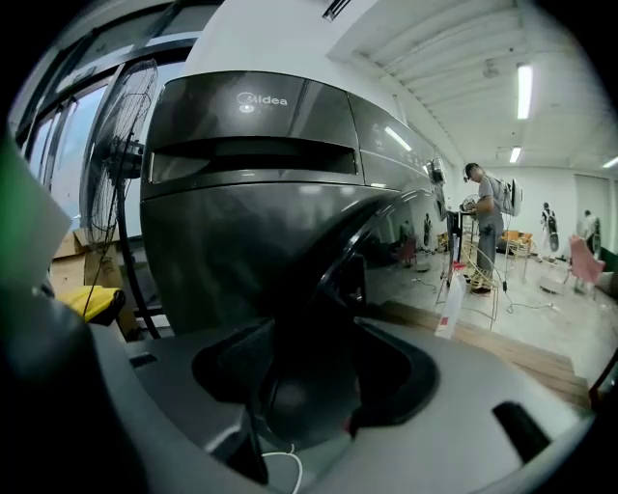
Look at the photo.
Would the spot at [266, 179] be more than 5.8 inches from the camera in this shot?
no
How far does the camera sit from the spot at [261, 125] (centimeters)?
10.1 centimeters
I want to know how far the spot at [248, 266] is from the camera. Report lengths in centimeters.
11.1 centimeters
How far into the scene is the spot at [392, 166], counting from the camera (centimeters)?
17.1 centimeters
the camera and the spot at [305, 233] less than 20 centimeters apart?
yes
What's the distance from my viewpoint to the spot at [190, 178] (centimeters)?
8.6 centimeters
